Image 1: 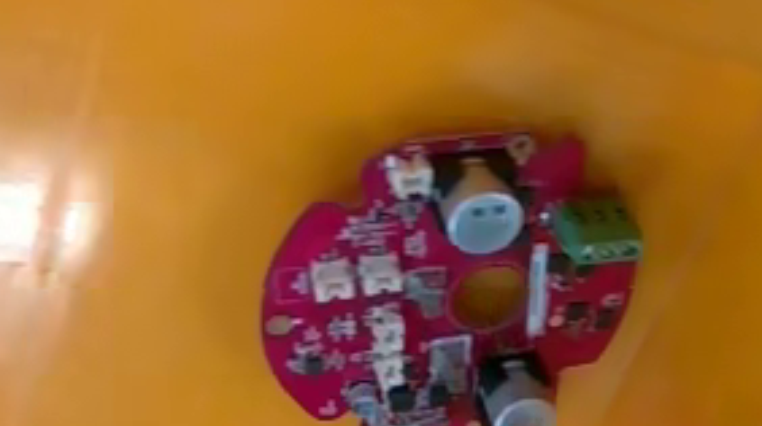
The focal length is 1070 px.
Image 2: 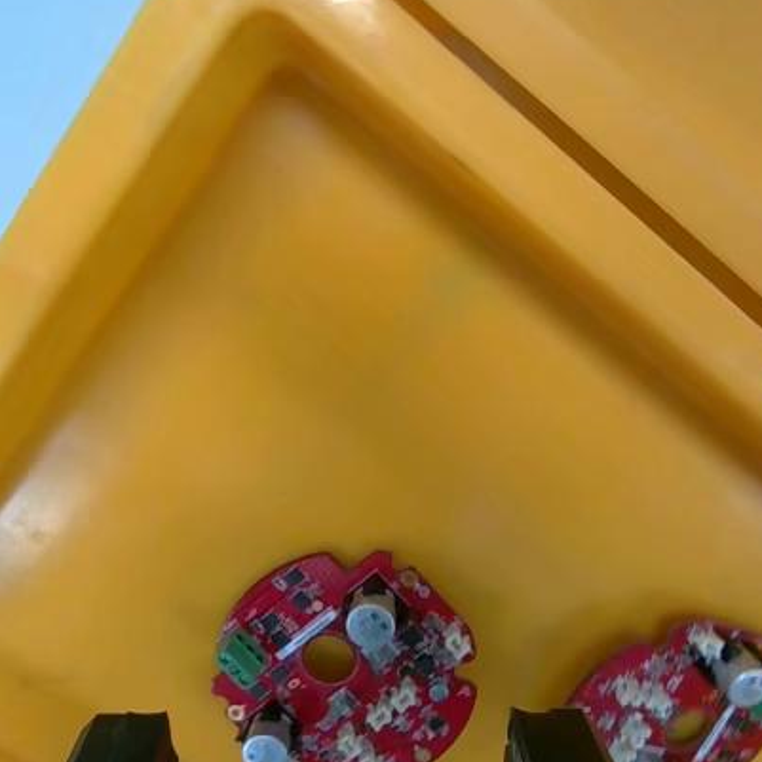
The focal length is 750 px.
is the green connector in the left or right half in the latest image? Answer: Left.
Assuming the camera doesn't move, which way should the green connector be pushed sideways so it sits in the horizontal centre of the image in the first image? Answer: Left.
